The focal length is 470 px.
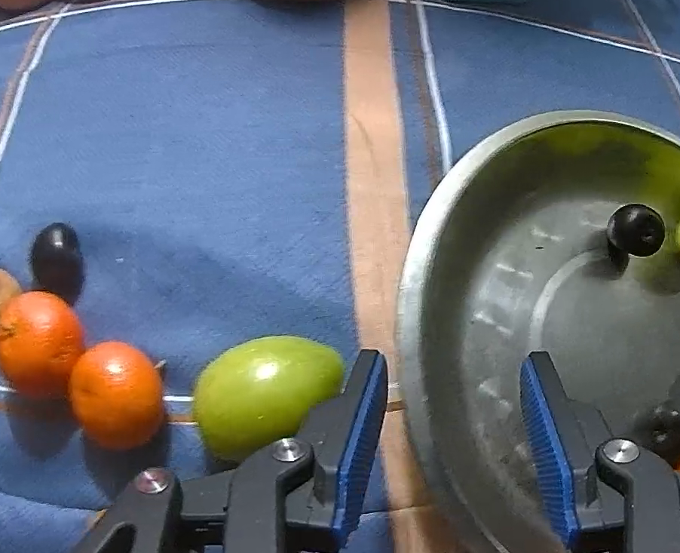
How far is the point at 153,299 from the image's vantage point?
17.7 cm

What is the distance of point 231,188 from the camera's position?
195 millimetres

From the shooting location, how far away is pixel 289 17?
238 mm

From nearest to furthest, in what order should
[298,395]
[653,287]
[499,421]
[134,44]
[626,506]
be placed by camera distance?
[626,506]
[298,395]
[499,421]
[653,287]
[134,44]

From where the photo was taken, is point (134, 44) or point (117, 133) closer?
point (117, 133)

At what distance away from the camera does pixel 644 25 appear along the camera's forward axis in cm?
28.5

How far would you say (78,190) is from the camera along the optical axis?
0.191m

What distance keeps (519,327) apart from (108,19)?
0.292 meters

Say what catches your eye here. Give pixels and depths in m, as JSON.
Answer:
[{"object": "green mango-like fruit", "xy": [263, 390], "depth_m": 0.140}]

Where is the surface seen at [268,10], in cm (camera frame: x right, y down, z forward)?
(-5.0, -15.3, 24.0)

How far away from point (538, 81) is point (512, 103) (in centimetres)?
3.3

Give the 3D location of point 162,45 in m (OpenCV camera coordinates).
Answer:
(-0.107, -0.124, 0.225)

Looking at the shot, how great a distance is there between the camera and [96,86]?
8.38 inches

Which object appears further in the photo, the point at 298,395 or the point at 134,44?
the point at 134,44

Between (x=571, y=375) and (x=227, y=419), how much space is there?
0.140m

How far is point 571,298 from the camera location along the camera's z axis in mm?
192

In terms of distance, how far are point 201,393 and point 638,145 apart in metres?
0.230

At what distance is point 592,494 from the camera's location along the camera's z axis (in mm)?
67
